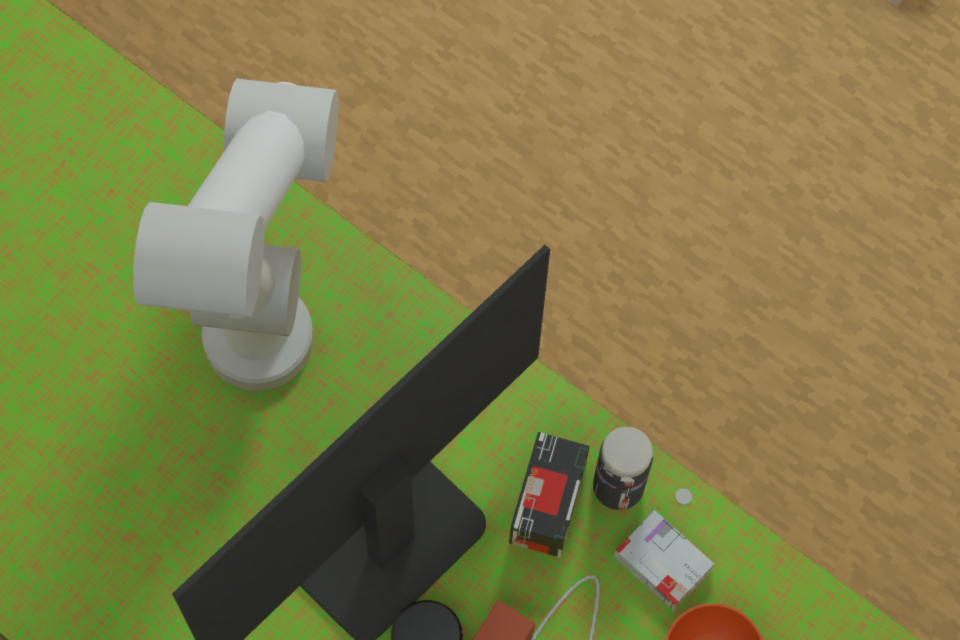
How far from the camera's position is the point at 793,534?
3311 mm

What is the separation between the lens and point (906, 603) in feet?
10.735

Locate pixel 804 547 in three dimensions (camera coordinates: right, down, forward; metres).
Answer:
(0.510, 0.357, 3.303)

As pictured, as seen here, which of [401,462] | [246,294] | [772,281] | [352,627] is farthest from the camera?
[772,281]

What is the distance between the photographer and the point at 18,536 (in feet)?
8.354

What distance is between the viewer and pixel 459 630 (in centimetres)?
247.6

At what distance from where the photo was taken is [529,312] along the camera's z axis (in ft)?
7.584

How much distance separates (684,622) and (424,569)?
0.316m

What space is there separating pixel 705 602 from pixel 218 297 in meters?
0.776

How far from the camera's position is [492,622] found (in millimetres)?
2470

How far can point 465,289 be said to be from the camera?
11.341ft

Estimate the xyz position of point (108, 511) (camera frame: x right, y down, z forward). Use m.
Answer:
(-0.452, 0.233, 2.559)

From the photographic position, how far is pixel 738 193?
138.86 inches

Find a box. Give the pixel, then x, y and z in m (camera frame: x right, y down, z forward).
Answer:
(548, 494), at (0.081, 0.207, 2.497)

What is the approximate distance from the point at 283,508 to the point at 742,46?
1779mm

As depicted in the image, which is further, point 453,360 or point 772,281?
point 772,281

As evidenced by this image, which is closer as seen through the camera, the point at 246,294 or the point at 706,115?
the point at 246,294

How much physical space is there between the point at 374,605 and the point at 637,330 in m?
1.051
